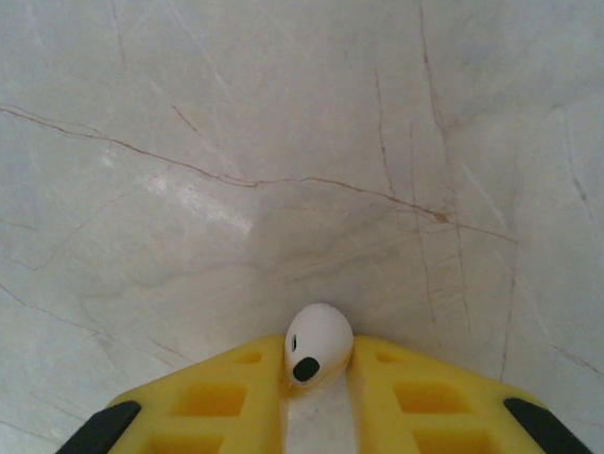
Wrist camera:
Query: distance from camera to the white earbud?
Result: Approx. 7.8 centimetres.
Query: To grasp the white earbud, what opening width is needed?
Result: Approx. 1.3 centimetres.
